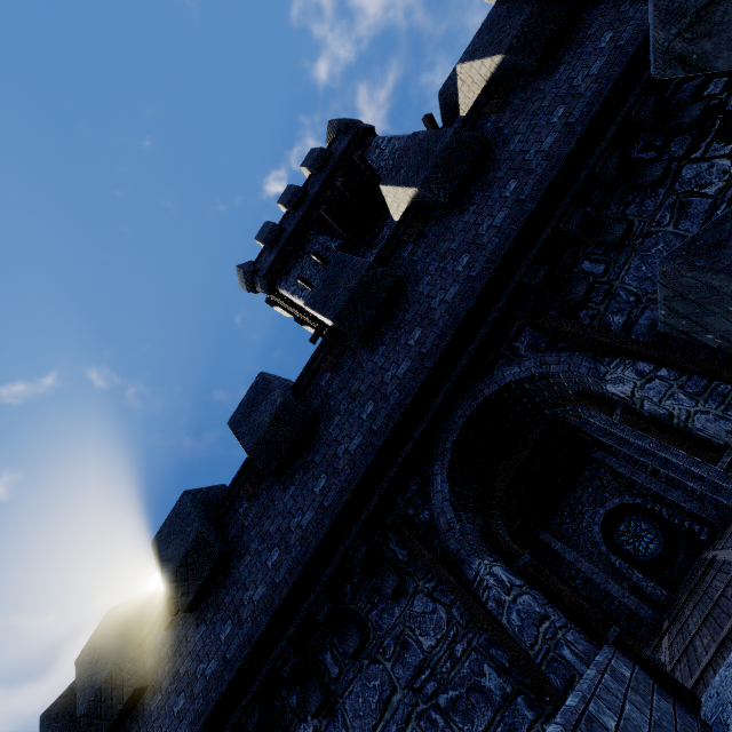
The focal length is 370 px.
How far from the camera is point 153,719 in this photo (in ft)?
21.4

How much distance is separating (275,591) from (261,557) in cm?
66

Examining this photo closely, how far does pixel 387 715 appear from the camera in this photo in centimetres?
478

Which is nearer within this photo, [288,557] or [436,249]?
[288,557]

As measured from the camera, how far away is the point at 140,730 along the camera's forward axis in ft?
21.7

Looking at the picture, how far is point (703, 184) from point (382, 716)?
27.1 ft

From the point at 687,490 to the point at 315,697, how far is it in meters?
19.8

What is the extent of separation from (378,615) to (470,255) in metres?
5.80

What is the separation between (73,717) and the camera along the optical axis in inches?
304

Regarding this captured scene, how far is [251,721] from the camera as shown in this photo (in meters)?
5.52

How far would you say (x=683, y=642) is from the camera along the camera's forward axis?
827cm

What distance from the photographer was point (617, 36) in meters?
6.11

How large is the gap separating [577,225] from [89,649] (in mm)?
12113

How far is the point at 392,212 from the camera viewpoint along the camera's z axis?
28.0 feet

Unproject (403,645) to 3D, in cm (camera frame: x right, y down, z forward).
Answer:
(51, 381, 498)

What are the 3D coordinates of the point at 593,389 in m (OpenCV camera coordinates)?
(3.23, 0.33, 5.21)

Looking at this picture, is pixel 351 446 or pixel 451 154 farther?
pixel 451 154

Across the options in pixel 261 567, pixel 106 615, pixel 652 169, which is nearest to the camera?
pixel 652 169

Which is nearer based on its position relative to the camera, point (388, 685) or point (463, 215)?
point (388, 685)

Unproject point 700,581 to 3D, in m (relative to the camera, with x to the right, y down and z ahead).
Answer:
(11.26, 7.26, 12.32)

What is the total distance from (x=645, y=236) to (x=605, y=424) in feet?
22.4

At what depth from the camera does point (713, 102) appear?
5.25 metres

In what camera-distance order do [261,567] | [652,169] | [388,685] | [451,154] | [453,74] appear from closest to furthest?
1. [388,685]
2. [652,169]
3. [261,567]
4. [451,154]
5. [453,74]
